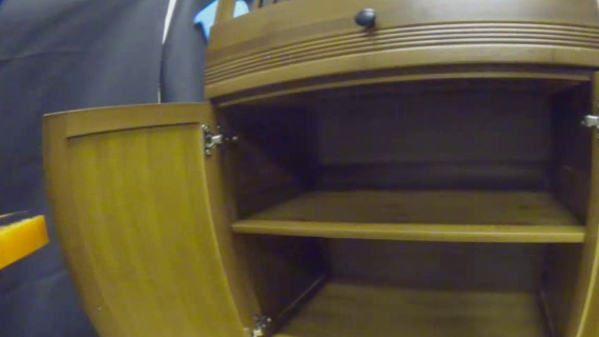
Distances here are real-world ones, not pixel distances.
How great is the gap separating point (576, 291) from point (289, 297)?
23.10 inches

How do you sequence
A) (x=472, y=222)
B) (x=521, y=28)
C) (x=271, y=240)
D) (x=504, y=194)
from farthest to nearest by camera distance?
(x=271, y=240)
(x=504, y=194)
(x=472, y=222)
(x=521, y=28)

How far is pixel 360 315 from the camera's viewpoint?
2.171 ft

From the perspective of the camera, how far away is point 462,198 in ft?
1.757

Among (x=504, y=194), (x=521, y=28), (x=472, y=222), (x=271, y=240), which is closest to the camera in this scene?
(x=521, y=28)

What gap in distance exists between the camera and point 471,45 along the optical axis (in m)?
0.325

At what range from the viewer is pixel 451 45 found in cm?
33.7

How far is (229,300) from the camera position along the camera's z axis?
53.8 cm

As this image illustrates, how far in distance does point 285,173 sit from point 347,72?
0.368 m

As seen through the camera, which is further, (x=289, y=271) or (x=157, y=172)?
(x=289, y=271)

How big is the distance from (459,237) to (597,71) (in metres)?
0.289

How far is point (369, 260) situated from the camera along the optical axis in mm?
821

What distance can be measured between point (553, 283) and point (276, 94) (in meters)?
0.606

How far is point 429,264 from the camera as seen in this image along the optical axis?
2.437ft

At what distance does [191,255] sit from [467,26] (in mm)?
507

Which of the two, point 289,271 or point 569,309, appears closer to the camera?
point 569,309

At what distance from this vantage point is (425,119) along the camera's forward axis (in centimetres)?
71.0

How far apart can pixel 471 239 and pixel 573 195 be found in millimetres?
196

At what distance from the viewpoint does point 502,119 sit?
0.624m

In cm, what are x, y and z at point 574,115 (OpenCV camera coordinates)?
(37.1, -10.5, 35.2)

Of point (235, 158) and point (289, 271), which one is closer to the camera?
point (235, 158)

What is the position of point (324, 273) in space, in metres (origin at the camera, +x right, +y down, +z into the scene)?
(0.057, 0.320, 0.877)

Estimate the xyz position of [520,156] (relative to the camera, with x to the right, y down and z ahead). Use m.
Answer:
(0.467, -0.044, 0.609)
